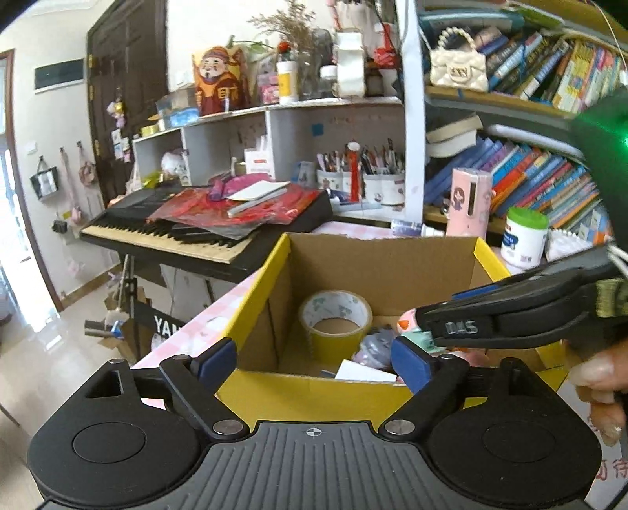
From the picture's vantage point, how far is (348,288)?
37.8 centimetres

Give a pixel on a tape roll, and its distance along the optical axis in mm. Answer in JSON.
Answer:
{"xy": [336, 318], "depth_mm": 393}

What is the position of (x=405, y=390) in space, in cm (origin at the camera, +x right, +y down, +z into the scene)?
(5.1, 6.7, 15.0)

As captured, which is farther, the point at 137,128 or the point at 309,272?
the point at 137,128

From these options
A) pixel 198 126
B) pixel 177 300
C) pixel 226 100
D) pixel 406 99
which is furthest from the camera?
pixel 177 300

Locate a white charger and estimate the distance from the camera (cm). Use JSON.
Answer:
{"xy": [365, 373], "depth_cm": 24.5}

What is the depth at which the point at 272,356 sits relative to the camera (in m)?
0.303

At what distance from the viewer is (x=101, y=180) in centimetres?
188.5

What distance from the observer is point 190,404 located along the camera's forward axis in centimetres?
6.7

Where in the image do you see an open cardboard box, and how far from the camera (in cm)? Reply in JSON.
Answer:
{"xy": [271, 271], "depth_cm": 29.3}

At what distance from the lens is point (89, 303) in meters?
1.843

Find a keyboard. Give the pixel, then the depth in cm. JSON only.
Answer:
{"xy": [196, 232], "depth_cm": 62.0}

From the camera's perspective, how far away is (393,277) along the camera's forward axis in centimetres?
36.1

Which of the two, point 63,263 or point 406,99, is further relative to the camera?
point 63,263

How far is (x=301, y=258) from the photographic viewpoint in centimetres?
36.7

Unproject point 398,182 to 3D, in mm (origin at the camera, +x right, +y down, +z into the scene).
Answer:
(237, -251, 787)

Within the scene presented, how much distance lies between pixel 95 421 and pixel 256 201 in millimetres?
675

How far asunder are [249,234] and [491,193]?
511 mm

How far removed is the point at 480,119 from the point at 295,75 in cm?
51.2

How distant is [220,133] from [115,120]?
1111 mm

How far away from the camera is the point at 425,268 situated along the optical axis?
13.73 inches
